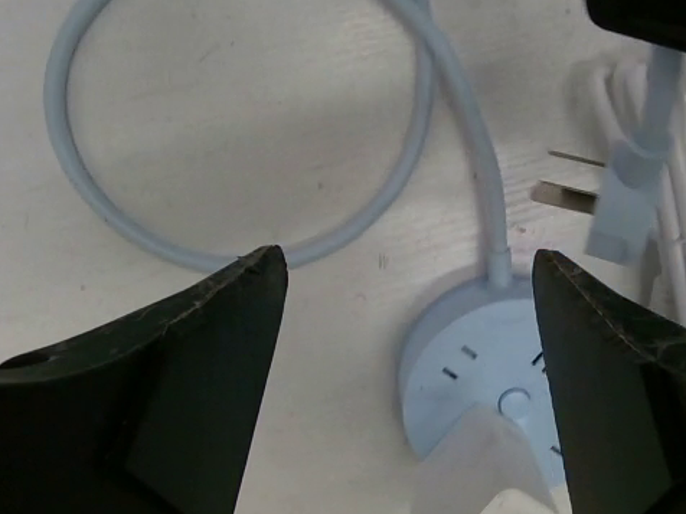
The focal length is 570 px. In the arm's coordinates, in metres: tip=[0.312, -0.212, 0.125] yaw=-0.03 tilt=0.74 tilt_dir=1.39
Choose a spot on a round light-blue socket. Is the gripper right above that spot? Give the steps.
Round light-blue socket: at (476, 386)
Going straight down, the gripper lands at: (383, 198)
Error right in the image ~ 0.039 m
Error up in the image ~ -0.082 m
Image right, in the arm's axes = (cos(yaw), sin(yaw)) = (cos(-0.03), sin(-0.03)) = (1.000, -0.030)
Image up, in the arm's axes = (-sin(yaw), cos(yaw)) = (0.030, 1.000)
Move = error right * image right + error up * image up = 0.039 * (1.000, -0.030) + (-0.082) * (0.030, 1.000) = (0.037, -0.083) m
Goal = tip + move = (0.312, -0.212) + (0.037, -0.083) = (0.349, -0.295) m
Distance to move = sqrt(0.037**2 + (-0.083)**2) = 0.091 m
Lined up (within 0.02 m)? 0.091 >= 0.02, so no
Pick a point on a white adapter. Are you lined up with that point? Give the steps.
White adapter: at (480, 497)
Going straight down, the gripper lands at: (383, 198)
Error right in the image ~ 0.029 m
Error up in the image ~ -0.096 m
Image right, in the arm's axes = (cos(yaw), sin(yaw)) = (cos(-0.03), sin(-0.03)) = (1.000, -0.030)
Image up, in the arm's axes = (-sin(yaw), cos(yaw)) = (0.030, 1.000)
Move = error right * image right + error up * image up = 0.029 * (1.000, -0.030) + (-0.096) * (0.030, 1.000) = (0.026, -0.097) m
Goal = tip + move = (0.312, -0.212) + (0.026, -0.097) = (0.338, -0.309) m
Distance to move = sqrt(0.026**2 + (-0.097)**2) = 0.100 m
Lined up (within 0.02 m)? 0.100 >= 0.02, so no
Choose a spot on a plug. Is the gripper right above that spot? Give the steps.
Plug: at (620, 205)
Going straight down, the gripper lands at: (383, 198)
Error right in the image ~ 0.069 m
Error up in the image ~ 0.011 m
Image right, in the arm's axes = (cos(yaw), sin(yaw)) = (cos(-0.03), sin(-0.03)) = (1.000, -0.030)
Image up, in the arm's axes = (-sin(yaw), cos(yaw)) = (0.030, 1.000)
Move = error right * image right + error up * image up = 0.069 * (1.000, -0.030) + 0.011 * (0.030, 1.000) = (0.069, 0.009) m
Goal = tip + move = (0.312, -0.212) + (0.069, 0.009) = (0.381, -0.203) m
Distance to move = sqrt(0.069**2 + 0.009**2) = 0.070 m
Lined up (within 0.02 m)? 0.070 >= 0.02, so no
